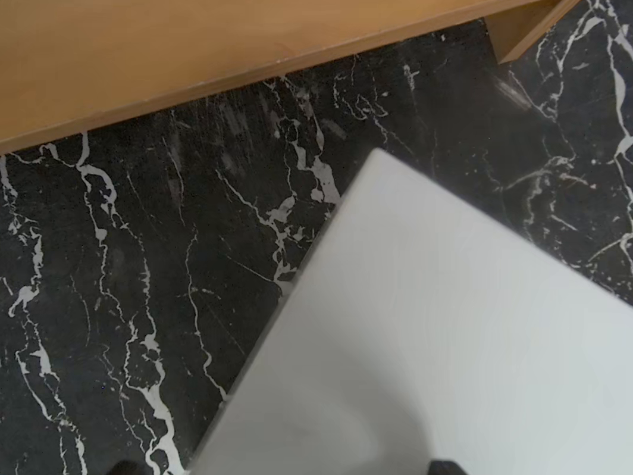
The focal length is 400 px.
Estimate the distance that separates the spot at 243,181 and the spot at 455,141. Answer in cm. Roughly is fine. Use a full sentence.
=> The segment joining the spot at 243,181 and the spot at 455,141 has a length of 14 cm.
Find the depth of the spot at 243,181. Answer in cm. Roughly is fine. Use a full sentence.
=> The spot at 243,181 is at a depth of 25 cm.
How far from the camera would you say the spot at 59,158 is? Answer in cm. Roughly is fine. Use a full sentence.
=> Seen from the camera, the spot at 59,158 lies at a depth of 24 cm.
